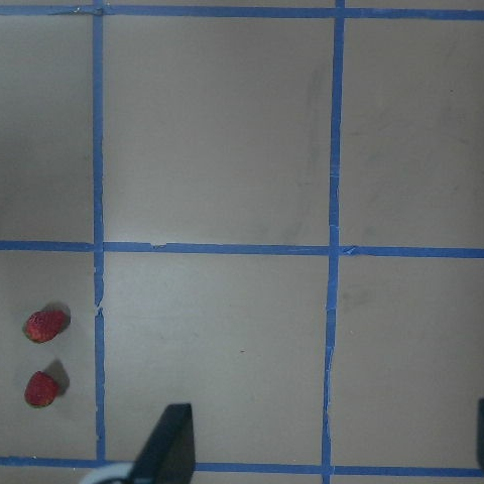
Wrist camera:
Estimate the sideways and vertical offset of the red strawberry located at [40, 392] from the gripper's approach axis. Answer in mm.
It's 272 millimeters to the left and 124 millimeters down.
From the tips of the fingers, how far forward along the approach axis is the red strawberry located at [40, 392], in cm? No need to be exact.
Around 29 centimeters forward.
